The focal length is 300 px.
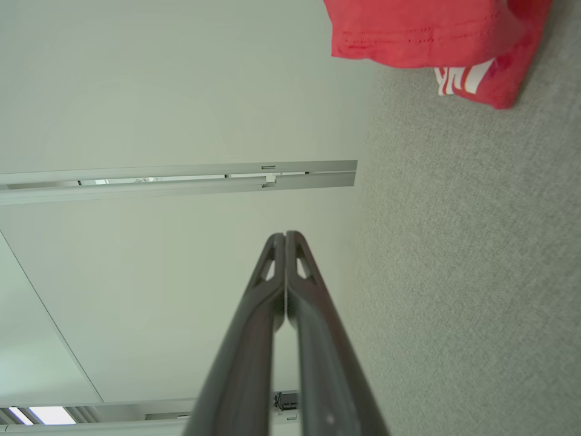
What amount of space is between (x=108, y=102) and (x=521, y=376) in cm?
81.6

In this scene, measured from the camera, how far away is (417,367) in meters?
0.26

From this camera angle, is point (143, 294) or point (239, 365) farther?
point (143, 294)

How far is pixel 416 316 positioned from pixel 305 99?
0.57 m

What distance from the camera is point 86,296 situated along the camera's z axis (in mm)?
977

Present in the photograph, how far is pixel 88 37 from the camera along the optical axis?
58.7cm

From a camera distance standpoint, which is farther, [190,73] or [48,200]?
[48,200]

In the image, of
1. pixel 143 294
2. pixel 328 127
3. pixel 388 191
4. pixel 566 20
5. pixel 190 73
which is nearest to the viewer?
pixel 566 20

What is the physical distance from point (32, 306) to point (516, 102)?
135.4 cm

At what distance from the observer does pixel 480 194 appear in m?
0.18

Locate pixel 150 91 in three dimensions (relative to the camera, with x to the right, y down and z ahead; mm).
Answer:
(-317, -287, 655)

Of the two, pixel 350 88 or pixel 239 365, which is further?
pixel 350 88

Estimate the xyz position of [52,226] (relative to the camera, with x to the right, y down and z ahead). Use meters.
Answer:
(-0.689, 0.024, 0.818)

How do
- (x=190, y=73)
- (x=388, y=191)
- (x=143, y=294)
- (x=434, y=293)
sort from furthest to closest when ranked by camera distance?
(x=143, y=294), (x=190, y=73), (x=388, y=191), (x=434, y=293)

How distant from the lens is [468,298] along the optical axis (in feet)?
0.63

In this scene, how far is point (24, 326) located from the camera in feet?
3.34

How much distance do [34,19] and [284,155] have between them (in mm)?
604

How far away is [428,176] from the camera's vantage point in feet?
0.76

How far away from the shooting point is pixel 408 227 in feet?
0.86

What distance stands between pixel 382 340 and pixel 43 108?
2.769 feet

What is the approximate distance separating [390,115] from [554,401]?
0.25m

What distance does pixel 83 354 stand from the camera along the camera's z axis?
3.790 feet

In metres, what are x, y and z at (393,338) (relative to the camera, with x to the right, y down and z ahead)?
(0.103, 0.121, 0.305)
